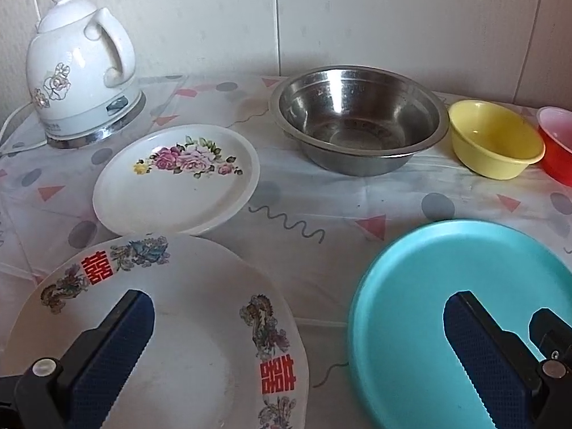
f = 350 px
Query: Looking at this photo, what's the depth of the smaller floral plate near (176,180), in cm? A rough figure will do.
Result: Roughly 32 cm from the viewpoint.
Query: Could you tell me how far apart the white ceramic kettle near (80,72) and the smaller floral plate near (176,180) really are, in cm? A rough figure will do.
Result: Roughly 18 cm in a straight line.
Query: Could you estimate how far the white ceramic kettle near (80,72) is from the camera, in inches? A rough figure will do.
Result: The camera is 13 in from the white ceramic kettle near (80,72).
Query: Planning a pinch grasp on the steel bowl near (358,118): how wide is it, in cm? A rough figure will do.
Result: Maybe 16 cm.
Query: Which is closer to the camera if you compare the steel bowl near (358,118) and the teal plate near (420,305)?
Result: I'd say the teal plate.
